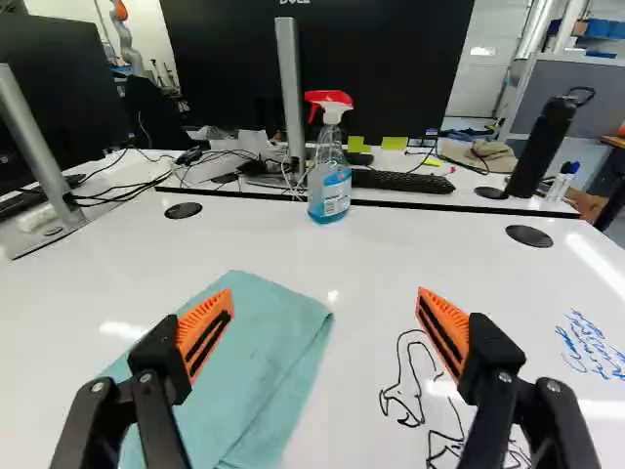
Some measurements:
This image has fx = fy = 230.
Q: Looking at this photo, is the dark flask located at (541,148) farther from the camera than the spot at pixel (226,413)?
A: Yes.
Q: Which is farther from the spot the photo was taken from, the bench located at (411,255) or the spot at pixel (248,364)?
A: The bench located at (411,255).
Q: Distance between the dark flask located at (541,148) and the black line drawing located at (415,387) please
Answer in inches.
A: 27.3 in.
Q: Is the black line drawing located at (415,387) or is the spot at pixel (287,13) the farther one from the camera?
A: The spot at pixel (287,13).
